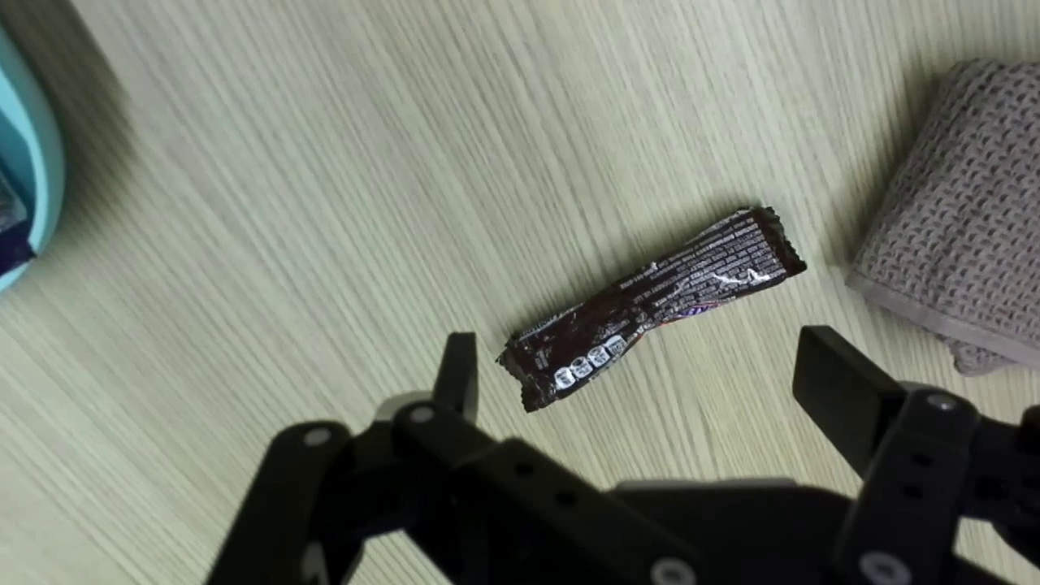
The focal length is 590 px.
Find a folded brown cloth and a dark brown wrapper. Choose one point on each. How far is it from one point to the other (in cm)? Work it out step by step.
Folded brown cloth: pixel (968, 218), depth ≈ 21.6 cm
Dark brown wrapper: pixel (650, 305), depth ≈ 23.1 cm
Difference across the image ≈ 11.7 cm
Depth difference = 23.1 − 21.6 = 1.5 cm
Total distance = √(difference across the image² + depth difference²) = √(11.7² + 1.5²) = 11.8 cm
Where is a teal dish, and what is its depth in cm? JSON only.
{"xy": [44, 162], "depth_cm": 20.1}
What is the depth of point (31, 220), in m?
0.218
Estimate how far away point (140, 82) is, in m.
0.221
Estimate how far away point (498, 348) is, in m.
0.271
